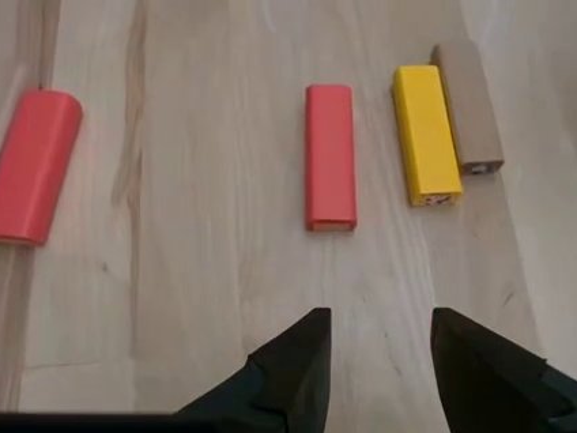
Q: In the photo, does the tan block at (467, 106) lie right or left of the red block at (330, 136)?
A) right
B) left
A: A) right
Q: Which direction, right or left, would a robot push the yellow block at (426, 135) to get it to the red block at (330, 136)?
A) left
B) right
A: A) left
